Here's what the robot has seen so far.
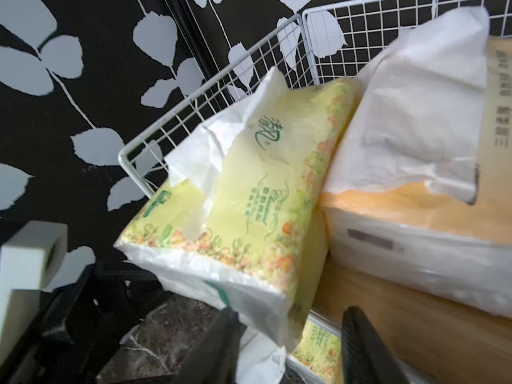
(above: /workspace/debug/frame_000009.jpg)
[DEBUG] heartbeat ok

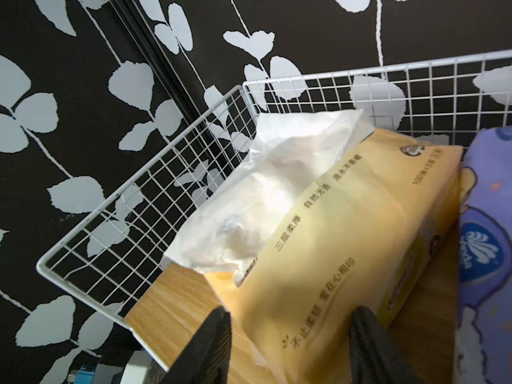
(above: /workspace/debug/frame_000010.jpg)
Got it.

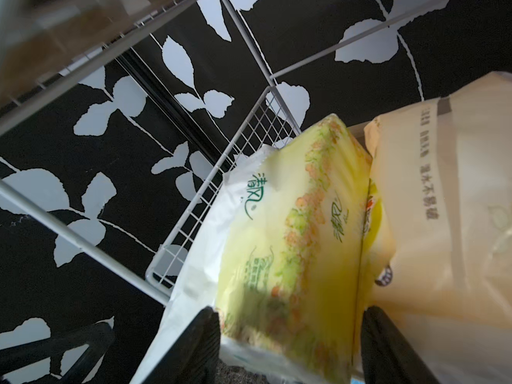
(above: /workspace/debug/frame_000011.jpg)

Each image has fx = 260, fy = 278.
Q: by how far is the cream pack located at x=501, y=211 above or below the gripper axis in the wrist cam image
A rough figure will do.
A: 4cm up
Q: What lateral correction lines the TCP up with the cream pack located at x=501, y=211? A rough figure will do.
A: 6cm to the right
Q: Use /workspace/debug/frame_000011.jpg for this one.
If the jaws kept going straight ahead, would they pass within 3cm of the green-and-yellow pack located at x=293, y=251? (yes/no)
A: yes
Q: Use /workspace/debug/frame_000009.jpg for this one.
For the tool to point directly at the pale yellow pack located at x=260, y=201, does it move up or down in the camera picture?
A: up
